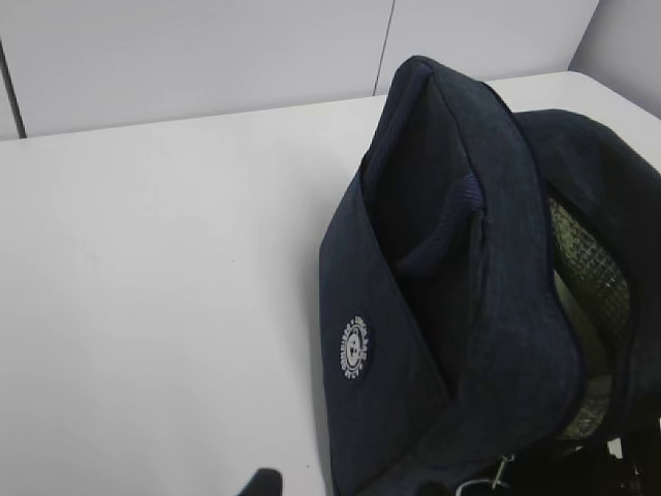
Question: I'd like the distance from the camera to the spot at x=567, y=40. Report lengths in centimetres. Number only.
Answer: 73.2

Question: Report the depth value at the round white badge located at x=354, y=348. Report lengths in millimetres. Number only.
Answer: 286

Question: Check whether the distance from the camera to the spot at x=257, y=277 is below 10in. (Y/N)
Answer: N

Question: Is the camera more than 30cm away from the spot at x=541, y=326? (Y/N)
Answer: N

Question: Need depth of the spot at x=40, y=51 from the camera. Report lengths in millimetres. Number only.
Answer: 411

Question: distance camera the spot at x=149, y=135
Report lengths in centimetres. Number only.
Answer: 49.0

